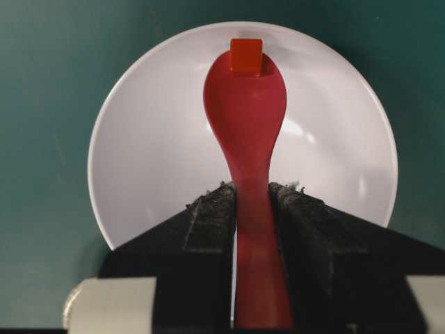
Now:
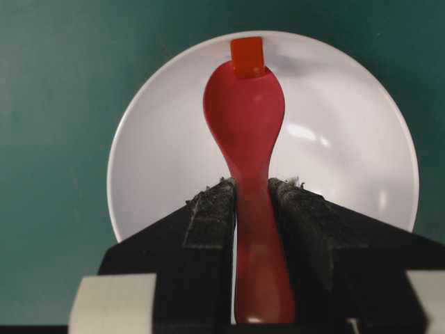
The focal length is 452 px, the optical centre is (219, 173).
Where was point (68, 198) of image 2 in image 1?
[50, 166]
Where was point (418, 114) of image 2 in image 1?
[404, 103]
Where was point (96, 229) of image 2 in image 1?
[78, 198]
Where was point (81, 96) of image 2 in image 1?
[62, 63]
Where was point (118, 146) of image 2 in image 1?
[100, 130]
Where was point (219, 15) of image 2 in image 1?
out of view
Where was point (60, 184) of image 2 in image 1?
[42, 152]
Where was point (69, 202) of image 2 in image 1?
[50, 170]
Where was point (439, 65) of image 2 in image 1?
[430, 54]
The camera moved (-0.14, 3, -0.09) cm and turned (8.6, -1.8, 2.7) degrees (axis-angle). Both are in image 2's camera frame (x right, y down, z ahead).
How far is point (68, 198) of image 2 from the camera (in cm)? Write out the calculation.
In image 1: (50, 166)
Lens distortion: small
Without the rotation = (50, 166) rotated by (-8.6, 1.8, -2.7) degrees = (66, 242)
Disparity in y = 242 − 198 = 44 px
Pixels from centre = 242 − 173 = 69 px
Depth = (focal length × move down − pixels from centre × move ahead) / disparity = (452 × 3 − 69 × (-0.09)) / 44 = (1356 − (-6.21)) / 44 = 1362.21 / 44 = 31.0 cm
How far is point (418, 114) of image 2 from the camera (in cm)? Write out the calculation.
In image 1: (404, 103)
Lens distortion: small
Without the rotation = (404, 103) rotated by (-8.6, 1.8, -2.7) degrees = (416, 162)
Disparity in y = 162 − 114 = 48 px
Pixels from centre = 162 − 173 = -11 px
Depth = (focal length × move down − pixels from centre × move ahead) / disparity = (452 × 3 − (-11) × (-0.09)) / 48 = (1356 − 0.99) / 48 = 1355.01 / 48 = 28.2 cm
